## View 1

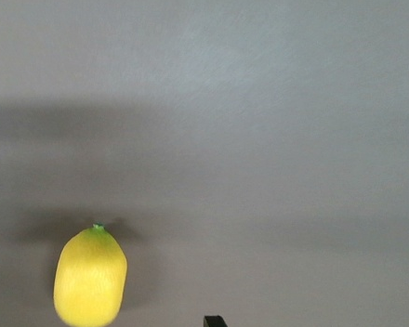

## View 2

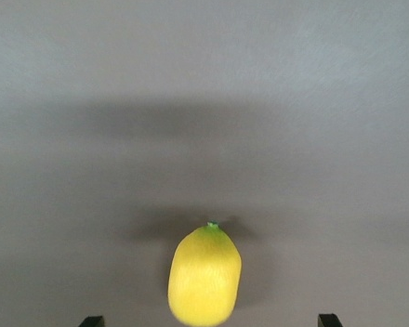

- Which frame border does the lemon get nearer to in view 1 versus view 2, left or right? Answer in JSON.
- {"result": "left"}
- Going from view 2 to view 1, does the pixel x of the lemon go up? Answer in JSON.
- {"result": "no"}
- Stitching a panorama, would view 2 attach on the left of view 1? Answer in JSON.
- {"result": "yes"}
